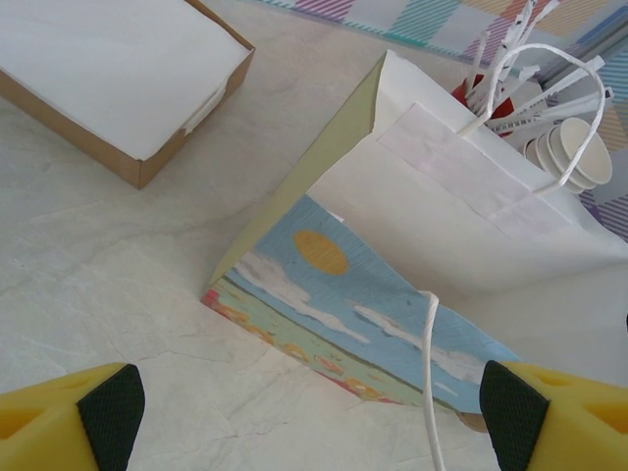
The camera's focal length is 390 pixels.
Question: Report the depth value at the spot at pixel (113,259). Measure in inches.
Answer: 14.5

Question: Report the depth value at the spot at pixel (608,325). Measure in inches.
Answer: 9.4

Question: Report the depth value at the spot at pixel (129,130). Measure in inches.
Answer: 14.1

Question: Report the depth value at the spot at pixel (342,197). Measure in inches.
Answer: 13.2

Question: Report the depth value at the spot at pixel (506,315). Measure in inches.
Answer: 12.2

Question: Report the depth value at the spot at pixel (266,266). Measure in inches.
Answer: 9.1

